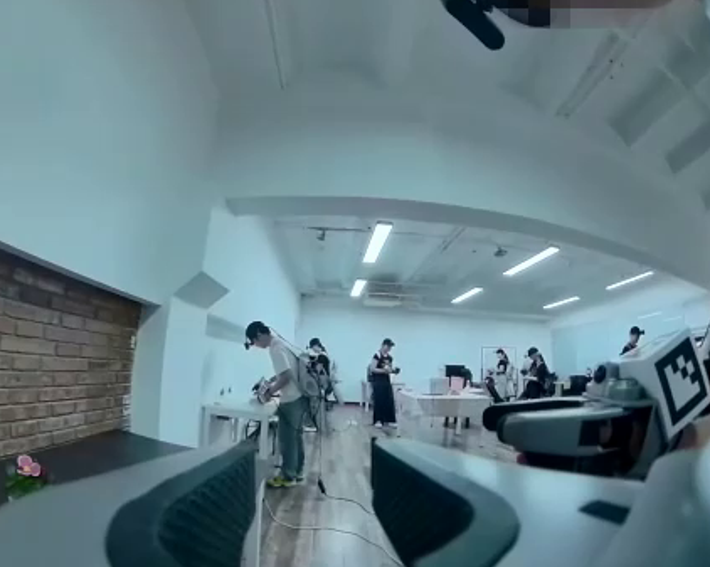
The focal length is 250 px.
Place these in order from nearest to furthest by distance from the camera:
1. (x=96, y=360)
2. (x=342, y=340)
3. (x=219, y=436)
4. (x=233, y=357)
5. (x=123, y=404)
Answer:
(x=96, y=360) < (x=123, y=404) < (x=219, y=436) < (x=233, y=357) < (x=342, y=340)

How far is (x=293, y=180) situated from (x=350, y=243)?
255.3 centimetres

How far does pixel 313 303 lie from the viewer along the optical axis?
485.6 cm

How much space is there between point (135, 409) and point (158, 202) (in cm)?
107.8

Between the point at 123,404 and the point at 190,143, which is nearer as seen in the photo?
the point at 123,404

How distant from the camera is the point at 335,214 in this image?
168.1 centimetres

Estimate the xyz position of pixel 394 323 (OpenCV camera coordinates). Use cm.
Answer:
(76.9, 76.6, 489.8)

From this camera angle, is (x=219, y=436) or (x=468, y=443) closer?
(x=219, y=436)

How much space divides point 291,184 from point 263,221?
168.0cm

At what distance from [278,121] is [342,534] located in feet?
9.53

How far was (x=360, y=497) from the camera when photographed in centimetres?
186.0

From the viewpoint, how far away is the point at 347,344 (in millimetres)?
4717

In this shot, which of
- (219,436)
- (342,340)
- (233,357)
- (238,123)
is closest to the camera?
(238,123)

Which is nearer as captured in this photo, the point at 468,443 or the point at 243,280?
the point at 243,280

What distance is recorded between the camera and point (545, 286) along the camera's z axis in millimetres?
4805

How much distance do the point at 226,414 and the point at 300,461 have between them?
3.001ft

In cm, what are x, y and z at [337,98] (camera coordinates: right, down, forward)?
(-8.4, -137.3, 171.3)

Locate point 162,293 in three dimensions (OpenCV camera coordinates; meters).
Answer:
(-0.980, 0.029, 1.082)

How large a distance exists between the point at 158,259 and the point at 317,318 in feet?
12.59

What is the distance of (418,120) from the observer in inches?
67.87

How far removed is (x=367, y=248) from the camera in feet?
12.99

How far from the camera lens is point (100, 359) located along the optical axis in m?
0.75

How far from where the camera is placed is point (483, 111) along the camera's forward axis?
184.4 centimetres
